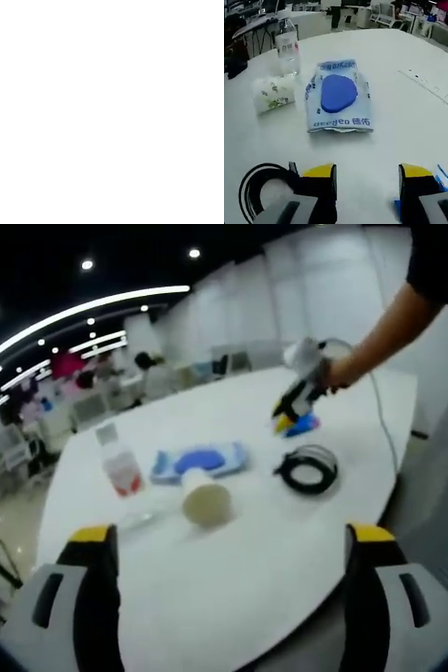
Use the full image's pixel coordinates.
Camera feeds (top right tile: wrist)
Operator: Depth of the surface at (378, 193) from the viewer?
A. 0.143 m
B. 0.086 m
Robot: A. 0.143 m
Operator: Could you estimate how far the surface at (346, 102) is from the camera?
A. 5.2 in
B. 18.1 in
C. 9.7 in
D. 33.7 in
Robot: C. 9.7 in
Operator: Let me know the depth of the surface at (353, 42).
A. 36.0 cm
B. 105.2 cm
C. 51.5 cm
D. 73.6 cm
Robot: C. 51.5 cm
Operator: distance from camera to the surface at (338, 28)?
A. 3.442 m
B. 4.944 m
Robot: A. 3.442 m
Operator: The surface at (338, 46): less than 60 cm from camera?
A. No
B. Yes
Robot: B. Yes
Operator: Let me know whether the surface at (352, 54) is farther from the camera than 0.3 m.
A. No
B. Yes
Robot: B. Yes
